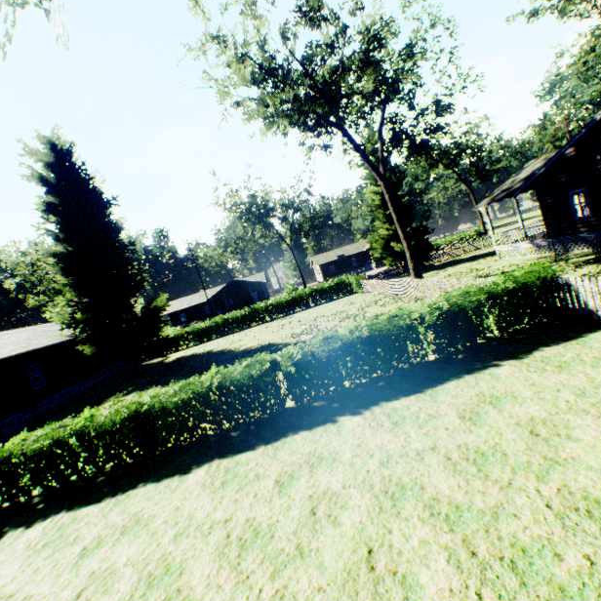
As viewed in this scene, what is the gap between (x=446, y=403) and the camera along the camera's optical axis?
7225mm

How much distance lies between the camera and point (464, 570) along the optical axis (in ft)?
12.0

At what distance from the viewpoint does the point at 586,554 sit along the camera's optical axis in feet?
11.3

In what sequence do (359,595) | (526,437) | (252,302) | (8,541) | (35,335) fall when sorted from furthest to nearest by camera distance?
(252,302) → (35,335) → (8,541) → (526,437) → (359,595)

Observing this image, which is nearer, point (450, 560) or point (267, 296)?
point (450, 560)

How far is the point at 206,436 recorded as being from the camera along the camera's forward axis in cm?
883

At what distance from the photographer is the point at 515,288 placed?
30.4 ft

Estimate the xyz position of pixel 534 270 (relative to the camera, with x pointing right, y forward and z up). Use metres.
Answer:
(7.46, 10.09, 0.95)

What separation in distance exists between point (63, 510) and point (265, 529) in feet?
20.3

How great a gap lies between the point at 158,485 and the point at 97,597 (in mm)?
2747

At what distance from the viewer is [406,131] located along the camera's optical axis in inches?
809

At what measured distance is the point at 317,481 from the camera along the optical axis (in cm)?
596

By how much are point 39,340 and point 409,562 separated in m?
26.6

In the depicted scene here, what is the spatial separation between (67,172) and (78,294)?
9.54 m

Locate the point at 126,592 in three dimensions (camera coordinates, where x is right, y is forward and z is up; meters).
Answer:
(-2.69, 4.80, -4.51)

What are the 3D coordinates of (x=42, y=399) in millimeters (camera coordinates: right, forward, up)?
(-17055, 20392, -6550)

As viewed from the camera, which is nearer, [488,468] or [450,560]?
[450,560]

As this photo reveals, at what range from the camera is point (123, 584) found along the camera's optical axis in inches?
196

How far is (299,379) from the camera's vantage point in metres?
8.89

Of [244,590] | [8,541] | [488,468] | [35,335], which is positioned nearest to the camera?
[244,590]

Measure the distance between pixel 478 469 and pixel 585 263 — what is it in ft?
52.5

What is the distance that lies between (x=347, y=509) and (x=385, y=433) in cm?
210

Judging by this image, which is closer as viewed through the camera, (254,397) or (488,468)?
(488,468)
